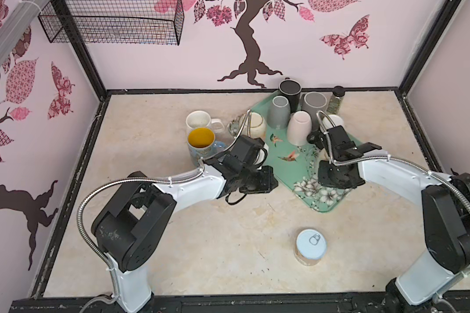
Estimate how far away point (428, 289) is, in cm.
58.4
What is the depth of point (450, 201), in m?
0.48
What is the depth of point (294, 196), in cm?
94.7
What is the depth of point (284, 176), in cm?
99.1
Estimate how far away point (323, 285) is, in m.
0.80
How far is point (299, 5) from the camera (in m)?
1.03
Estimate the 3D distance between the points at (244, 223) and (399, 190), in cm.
46.0
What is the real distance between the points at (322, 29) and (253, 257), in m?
0.76
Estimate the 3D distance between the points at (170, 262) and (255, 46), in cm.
74.8
